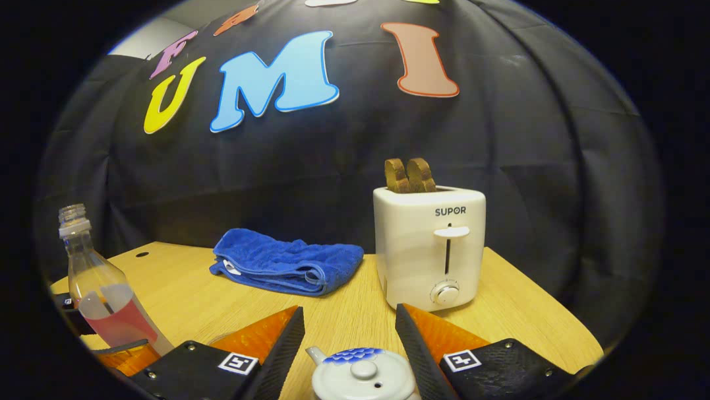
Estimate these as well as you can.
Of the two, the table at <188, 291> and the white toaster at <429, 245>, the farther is the table.
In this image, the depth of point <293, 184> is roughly 17 inches.
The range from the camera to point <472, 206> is 8 inches.
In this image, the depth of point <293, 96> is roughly 16 inches.
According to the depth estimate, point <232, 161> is 17 inches from the camera.
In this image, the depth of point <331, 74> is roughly 16 inches.
